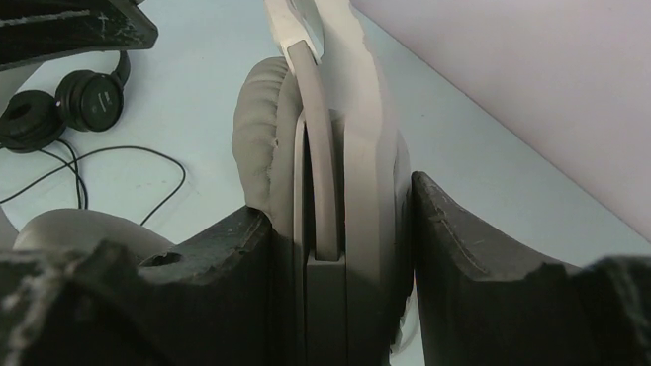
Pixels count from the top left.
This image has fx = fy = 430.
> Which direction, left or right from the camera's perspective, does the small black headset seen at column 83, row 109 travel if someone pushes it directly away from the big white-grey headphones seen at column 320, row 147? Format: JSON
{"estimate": "left"}
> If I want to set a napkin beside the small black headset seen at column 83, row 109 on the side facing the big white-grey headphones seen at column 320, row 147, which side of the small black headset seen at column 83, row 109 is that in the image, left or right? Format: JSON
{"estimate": "right"}
